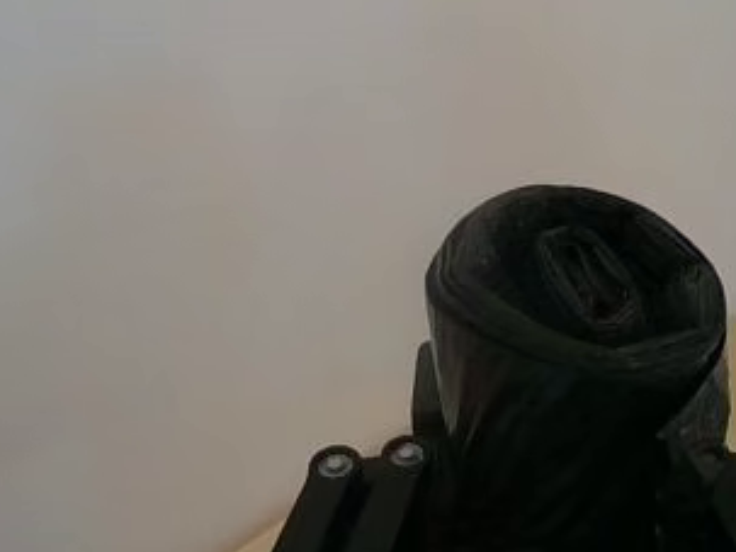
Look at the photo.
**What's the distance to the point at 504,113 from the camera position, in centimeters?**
39.9

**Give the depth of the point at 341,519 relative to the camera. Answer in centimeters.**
14.8

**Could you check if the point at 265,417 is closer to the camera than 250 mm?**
no

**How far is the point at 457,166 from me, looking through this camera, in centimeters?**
39.6

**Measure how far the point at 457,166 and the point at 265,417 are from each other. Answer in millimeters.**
126

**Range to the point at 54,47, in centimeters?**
27.2

